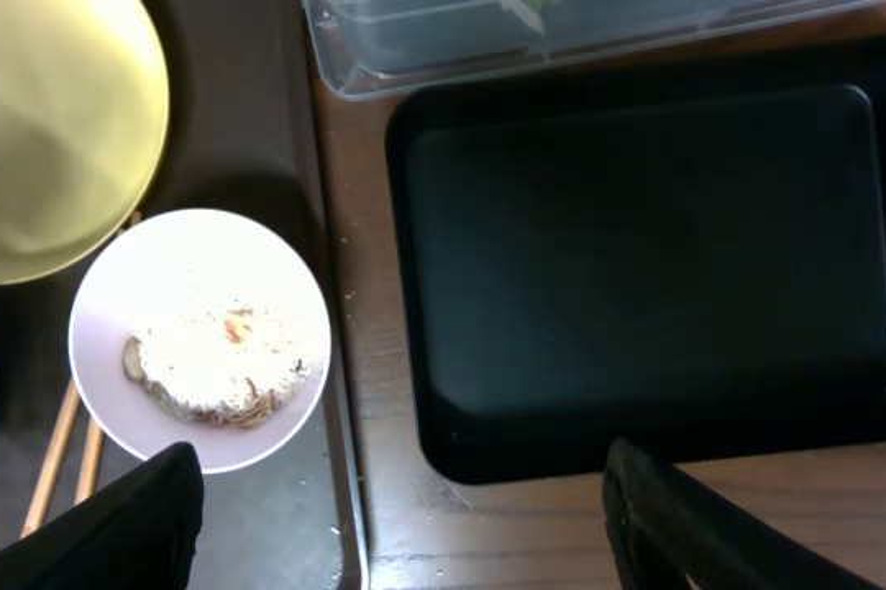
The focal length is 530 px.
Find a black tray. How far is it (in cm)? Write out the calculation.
Pixel: (657, 218)
Edge pixels: (651, 69), (695, 458)
Span in pixels = sqrt((695 - 651)^2 + (458 - 69)^2) = 391 px
Physical span: about 20.2 cm
Distance from the camera = focal length * physical span / span in pixels = 530 * 20.2 / 391 = 27.4 cm
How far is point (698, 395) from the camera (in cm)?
28.5
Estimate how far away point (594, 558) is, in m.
0.291
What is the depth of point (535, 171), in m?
0.284
